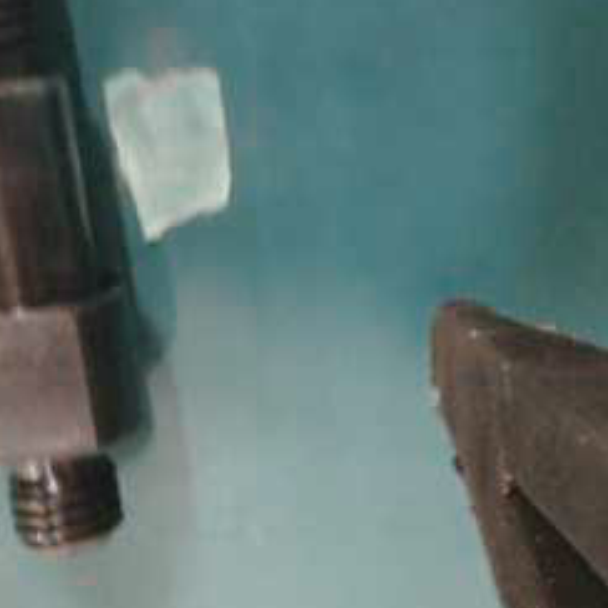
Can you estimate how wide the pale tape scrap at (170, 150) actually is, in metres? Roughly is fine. 0.01
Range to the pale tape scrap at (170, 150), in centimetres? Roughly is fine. 15
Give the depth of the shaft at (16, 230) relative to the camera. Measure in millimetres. 144
